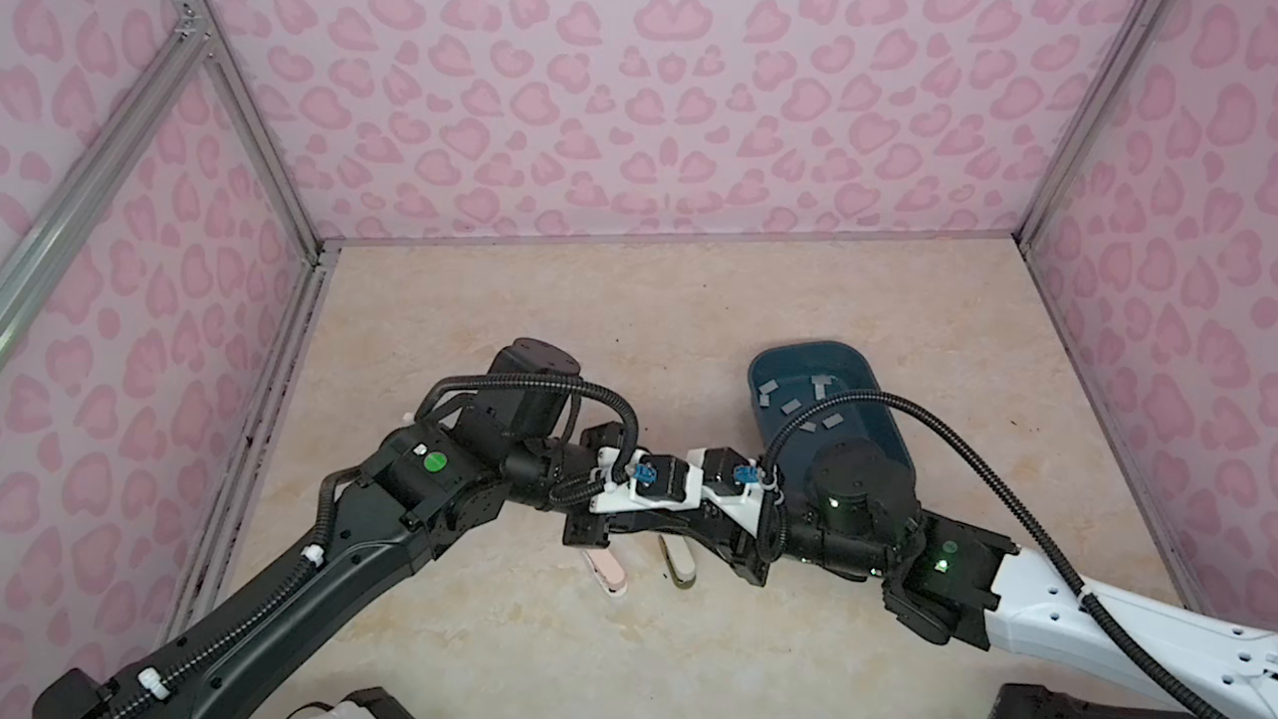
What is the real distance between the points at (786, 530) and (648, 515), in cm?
11.7
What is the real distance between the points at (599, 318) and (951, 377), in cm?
51.4
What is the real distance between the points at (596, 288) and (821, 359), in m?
0.366
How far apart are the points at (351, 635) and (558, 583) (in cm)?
23.6
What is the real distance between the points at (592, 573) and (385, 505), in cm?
43.8
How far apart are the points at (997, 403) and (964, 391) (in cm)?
4.4
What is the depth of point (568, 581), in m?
0.882
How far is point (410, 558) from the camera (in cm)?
49.3
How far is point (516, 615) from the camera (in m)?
0.858
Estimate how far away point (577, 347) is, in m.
1.099
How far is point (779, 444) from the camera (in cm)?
58.7
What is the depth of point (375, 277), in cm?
119.9
